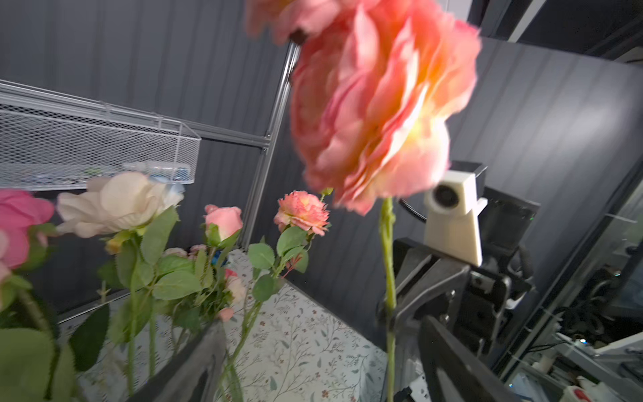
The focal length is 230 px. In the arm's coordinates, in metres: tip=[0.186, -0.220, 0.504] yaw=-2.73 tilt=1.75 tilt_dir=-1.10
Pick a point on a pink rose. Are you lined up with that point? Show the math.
Pink rose: at (302, 210)
Spot straight below the gripper: (320, 331)
Gap right in the image ≈ -0.016 m
Gap up in the image ≈ 0.200 m
Image right, in the arm's axes = (cos(yaw), sin(yaw)) = (cos(-2.73), sin(-2.73)) = (-0.916, -0.400)
Image up, in the arm's axes = (-sin(yaw), cos(yaw)) = (0.400, -0.916)
Move = gap right × image right + gap up × image up = -0.016 × (-0.916, -0.400) + 0.200 × (0.400, -0.916) = (0.095, -0.177) m
Target = tip + move = (0.186, -0.220) + (0.095, -0.177) = (0.281, -0.397) m
Distance to move = √(0.095² + (-0.177)²) = 0.201 m
Lined up (within 0.02 m)? 0.201 ≥ 0.02, so no
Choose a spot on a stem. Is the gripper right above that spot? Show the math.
Stem: at (391, 300)
Spot straight below the gripper: (320, 331)
Gap right in the image ≈ 0.057 m
Gap up in the image ≈ 0.057 m
Image right, in the arm's axes = (cos(yaw), sin(yaw)) = (cos(-2.73), sin(-2.73)) = (-0.916, -0.400)
Image up, in the arm's axes = (-sin(yaw), cos(yaw)) = (0.400, -0.916)
Move = gap right × image right + gap up × image up = 0.057 × (-0.916, -0.400) + 0.057 × (0.400, -0.916) = (-0.029, -0.075) m
Target = tip + move = (0.186, -0.220) + (-0.029, -0.075) = (0.157, -0.295) m
Distance to move = √((-0.029)² + (-0.075)²) = 0.080 m
Lined up (within 0.02 m)? 0.080 ≥ 0.02, so no
